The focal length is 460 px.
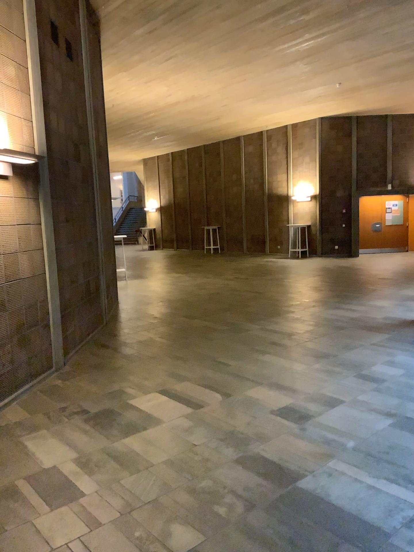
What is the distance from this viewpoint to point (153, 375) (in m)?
4.60

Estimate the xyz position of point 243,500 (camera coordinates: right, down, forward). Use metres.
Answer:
(0.21, 1.27, 2.53)

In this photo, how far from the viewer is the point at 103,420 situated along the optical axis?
360 cm

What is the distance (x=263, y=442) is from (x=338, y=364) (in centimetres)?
177

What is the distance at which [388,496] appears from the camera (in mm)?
2514

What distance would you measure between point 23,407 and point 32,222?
1721 mm

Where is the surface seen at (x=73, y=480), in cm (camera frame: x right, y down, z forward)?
(-80, 128, 277)

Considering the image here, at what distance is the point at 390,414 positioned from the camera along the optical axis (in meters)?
3.51

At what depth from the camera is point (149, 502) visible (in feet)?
8.34

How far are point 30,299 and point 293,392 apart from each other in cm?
260

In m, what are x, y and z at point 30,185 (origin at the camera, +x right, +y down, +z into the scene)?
(-1.69, -0.81, 4.41)

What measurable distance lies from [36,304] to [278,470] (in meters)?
2.83

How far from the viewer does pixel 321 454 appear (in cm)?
296

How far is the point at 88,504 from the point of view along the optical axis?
8.33ft

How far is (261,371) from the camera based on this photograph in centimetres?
460

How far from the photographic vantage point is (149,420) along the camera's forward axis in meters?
3.58
